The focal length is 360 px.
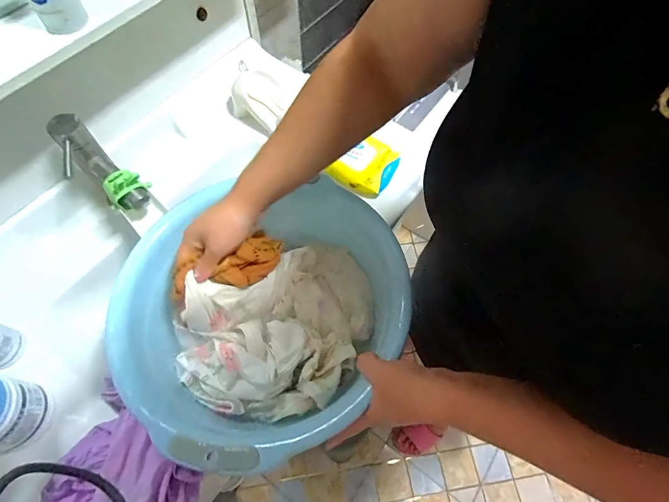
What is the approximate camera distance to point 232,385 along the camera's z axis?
0.44 m

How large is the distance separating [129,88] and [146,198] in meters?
0.22

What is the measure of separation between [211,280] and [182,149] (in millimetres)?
364

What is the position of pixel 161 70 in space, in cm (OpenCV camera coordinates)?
(-29.9, -31.2, 63.1)

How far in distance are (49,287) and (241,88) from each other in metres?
0.47

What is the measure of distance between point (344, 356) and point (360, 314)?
2.45 inches

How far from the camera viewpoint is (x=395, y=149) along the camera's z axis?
25.44 inches

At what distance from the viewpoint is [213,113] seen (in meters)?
0.71

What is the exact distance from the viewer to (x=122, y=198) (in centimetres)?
50.4

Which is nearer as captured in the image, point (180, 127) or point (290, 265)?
point (290, 265)

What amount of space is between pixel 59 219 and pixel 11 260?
0.286 ft

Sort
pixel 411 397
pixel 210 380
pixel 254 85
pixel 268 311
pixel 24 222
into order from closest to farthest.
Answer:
pixel 411 397
pixel 210 380
pixel 268 311
pixel 24 222
pixel 254 85

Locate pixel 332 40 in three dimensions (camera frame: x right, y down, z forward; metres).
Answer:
(-0.004, -0.581, 1.006)

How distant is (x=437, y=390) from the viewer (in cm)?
32.2

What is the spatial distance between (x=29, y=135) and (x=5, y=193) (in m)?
0.09

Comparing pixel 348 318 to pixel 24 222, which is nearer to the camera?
pixel 348 318

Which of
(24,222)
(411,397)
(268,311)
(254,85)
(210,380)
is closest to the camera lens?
(411,397)

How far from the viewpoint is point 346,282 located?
1.599ft

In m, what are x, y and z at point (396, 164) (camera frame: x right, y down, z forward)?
(0.109, -0.153, 0.644)

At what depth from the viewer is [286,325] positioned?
18.03 inches

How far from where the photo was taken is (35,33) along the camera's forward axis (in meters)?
0.43

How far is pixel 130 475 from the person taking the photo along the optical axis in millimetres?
397

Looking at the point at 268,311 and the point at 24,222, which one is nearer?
the point at 268,311
